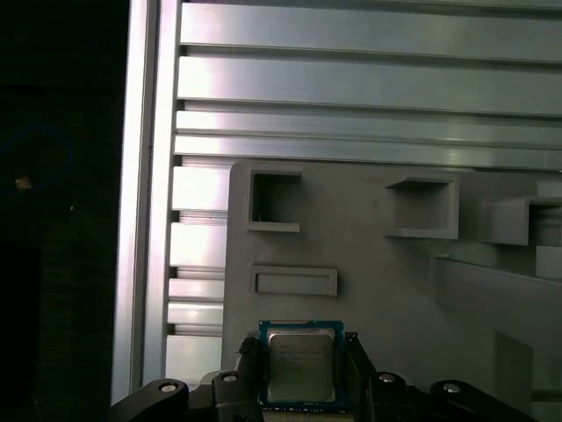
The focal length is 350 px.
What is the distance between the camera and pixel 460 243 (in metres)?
0.24

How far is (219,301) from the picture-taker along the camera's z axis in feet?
0.81

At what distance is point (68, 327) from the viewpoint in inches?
42.46

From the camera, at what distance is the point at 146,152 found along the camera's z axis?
249mm

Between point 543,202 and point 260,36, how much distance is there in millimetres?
216

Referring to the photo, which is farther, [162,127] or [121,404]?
[162,127]

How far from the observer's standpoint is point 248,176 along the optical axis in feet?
0.66

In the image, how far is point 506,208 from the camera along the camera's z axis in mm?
218

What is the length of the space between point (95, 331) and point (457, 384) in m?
1.21

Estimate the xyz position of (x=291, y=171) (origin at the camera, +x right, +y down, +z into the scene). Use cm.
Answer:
(0.6, -2.6, 20.6)

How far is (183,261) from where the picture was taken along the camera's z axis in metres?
0.25

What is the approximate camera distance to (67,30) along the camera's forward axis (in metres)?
1.10

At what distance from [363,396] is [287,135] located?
181 mm

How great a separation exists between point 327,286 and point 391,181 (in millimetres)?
85

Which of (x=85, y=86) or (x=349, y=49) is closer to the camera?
(x=349, y=49)

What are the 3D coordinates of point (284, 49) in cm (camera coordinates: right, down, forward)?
(0.2, -12.0, 25.0)

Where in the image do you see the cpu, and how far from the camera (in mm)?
[300, 364], 149 mm
